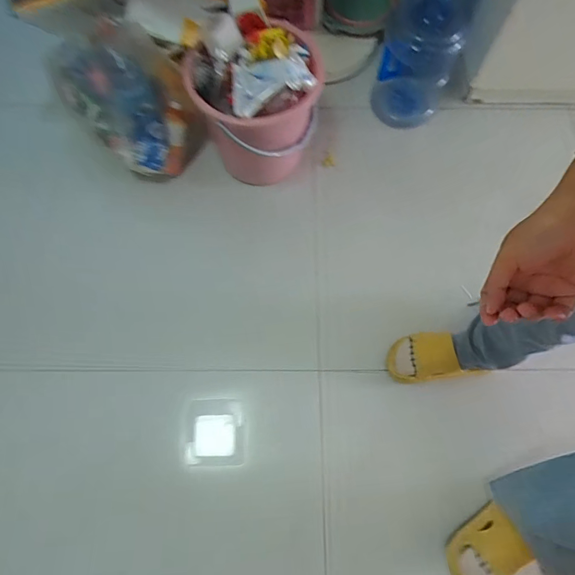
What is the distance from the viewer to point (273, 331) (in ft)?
3.287

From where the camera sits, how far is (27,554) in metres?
0.806

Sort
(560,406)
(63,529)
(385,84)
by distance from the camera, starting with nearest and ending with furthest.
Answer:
1. (63,529)
2. (560,406)
3. (385,84)

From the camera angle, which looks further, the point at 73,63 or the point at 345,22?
the point at 345,22

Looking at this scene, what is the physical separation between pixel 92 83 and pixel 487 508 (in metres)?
1.247

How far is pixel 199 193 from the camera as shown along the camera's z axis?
112.9 centimetres

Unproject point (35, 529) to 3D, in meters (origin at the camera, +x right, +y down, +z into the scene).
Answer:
(-0.528, 0.507, 0.828)

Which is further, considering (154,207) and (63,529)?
(154,207)

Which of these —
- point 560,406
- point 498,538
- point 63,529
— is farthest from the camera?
point 560,406

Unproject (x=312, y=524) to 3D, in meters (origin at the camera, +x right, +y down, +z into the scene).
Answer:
(0.058, 0.556, 0.928)

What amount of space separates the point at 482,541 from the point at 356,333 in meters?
0.481

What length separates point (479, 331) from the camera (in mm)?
843

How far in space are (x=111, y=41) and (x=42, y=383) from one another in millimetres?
779

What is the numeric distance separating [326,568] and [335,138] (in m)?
1.103

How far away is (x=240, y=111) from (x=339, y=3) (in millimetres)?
652

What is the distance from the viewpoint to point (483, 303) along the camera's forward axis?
406 millimetres

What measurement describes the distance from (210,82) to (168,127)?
0.206 m

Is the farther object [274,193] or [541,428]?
[274,193]

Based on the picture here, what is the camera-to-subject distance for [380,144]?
1201 millimetres

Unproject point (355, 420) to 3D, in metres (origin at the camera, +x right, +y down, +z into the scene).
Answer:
(0.169, 0.329, 0.982)

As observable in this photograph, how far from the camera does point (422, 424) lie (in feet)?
3.223

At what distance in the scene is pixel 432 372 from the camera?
901 millimetres

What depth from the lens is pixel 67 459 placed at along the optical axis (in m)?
0.899
